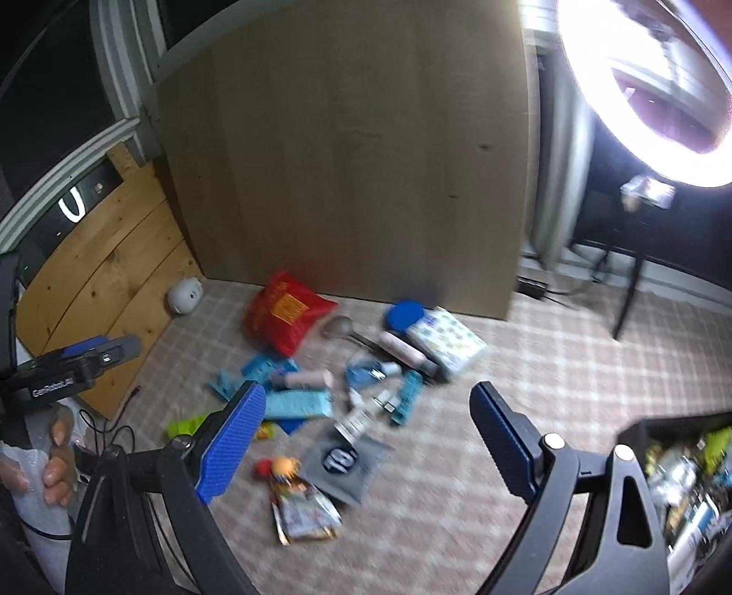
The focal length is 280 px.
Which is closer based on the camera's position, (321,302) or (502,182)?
(502,182)

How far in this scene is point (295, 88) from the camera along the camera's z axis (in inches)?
9.42

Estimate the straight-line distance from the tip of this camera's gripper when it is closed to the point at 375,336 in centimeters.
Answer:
22.2

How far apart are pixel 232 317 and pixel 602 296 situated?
0.58 meters

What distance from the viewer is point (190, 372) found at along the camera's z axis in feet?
1.19

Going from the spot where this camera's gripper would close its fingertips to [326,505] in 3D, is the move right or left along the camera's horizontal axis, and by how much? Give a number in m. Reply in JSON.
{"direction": "left", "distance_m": 0.038}

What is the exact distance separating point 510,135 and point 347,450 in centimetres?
34.7

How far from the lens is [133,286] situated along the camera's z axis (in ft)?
1.25

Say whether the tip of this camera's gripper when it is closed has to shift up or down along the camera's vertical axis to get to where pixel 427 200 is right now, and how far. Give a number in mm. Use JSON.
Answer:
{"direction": "up", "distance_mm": 146}

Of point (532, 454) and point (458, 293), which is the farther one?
point (458, 293)

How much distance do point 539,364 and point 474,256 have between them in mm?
148

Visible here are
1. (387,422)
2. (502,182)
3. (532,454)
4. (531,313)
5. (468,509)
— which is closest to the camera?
(532,454)

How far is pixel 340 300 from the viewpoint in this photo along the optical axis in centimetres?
40.2

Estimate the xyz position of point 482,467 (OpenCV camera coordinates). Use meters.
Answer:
(0.112, 0.156, 0.222)

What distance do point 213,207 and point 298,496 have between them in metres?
0.43

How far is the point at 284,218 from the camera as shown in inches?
14.08

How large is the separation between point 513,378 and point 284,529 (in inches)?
11.37

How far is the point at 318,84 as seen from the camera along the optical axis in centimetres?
23.1

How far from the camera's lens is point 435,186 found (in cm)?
26.5

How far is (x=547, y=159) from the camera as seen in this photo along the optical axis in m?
0.27

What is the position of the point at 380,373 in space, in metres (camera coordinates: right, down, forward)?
(0.016, 0.077, 0.313)

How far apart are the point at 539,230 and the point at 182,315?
2.049 feet

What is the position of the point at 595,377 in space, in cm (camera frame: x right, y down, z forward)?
(27.3, 8.6, 24.5)

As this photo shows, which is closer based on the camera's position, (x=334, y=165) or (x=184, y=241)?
(x=334, y=165)

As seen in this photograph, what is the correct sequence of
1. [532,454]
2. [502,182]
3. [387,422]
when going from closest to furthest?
[532,454], [502,182], [387,422]

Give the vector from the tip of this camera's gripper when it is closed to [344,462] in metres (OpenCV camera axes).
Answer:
(-0.023, 0.121, 0.124)

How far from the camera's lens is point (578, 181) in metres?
0.26
